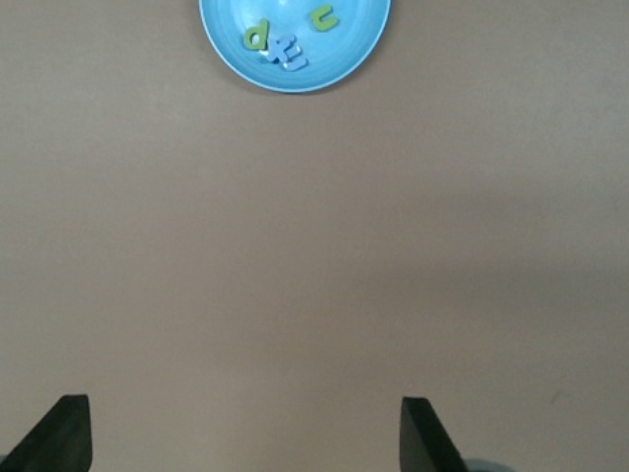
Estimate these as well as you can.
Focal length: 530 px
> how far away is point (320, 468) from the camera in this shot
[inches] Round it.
26 in.
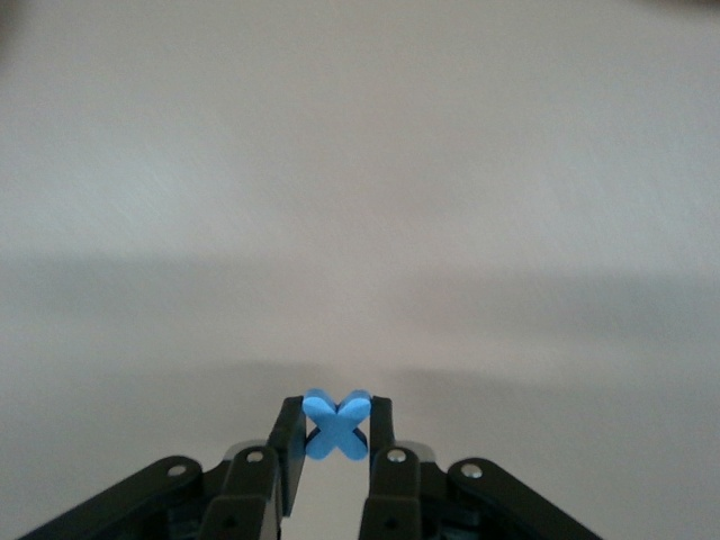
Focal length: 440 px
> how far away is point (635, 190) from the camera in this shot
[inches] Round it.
8 in.
